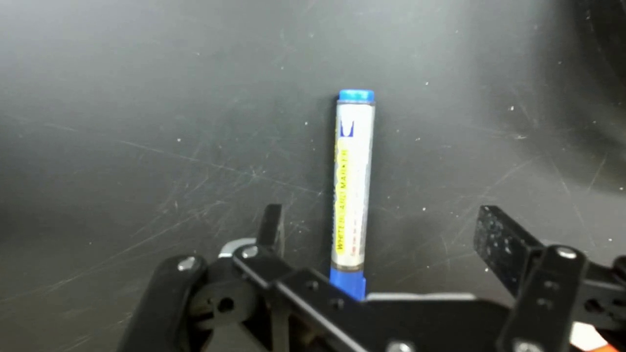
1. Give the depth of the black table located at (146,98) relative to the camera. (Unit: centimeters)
17.6 cm
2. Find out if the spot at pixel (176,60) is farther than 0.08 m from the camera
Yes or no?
yes
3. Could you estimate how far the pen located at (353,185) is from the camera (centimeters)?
17.8 cm
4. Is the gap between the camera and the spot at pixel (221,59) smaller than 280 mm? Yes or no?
yes
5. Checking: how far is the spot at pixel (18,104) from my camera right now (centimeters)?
17.1 cm
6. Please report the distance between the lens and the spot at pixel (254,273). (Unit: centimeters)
10.5 cm
